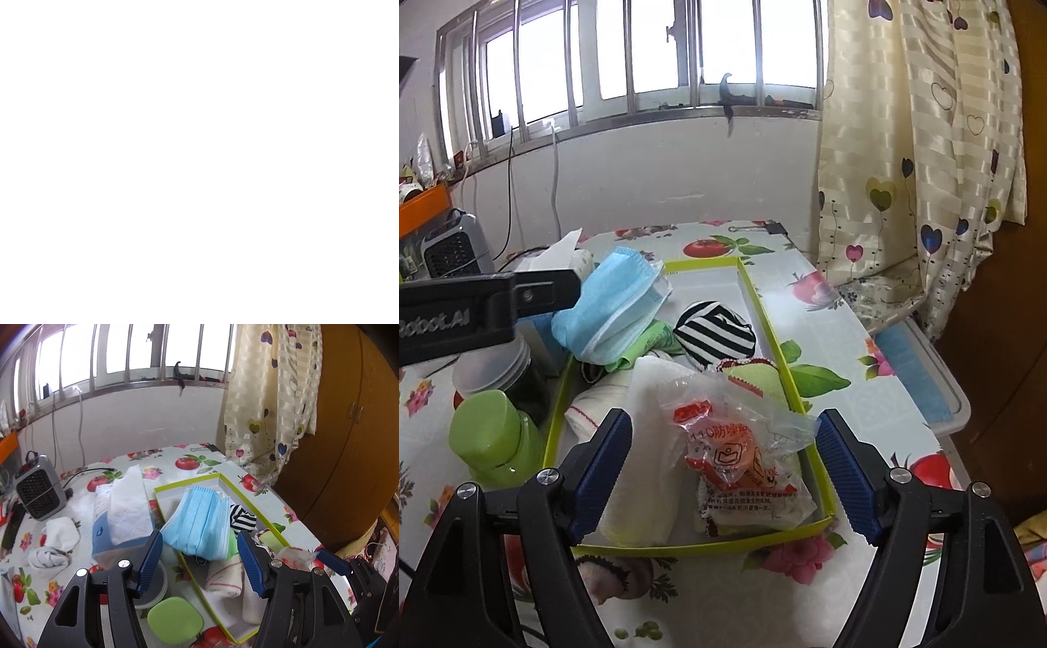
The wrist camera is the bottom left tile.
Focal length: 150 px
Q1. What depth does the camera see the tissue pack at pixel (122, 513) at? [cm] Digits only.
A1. 18.1

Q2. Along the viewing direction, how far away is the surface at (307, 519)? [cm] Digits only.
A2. 84.0

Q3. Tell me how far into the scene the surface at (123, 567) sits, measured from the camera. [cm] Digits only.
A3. 7.0

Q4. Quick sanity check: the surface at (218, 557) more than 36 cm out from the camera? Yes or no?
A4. No

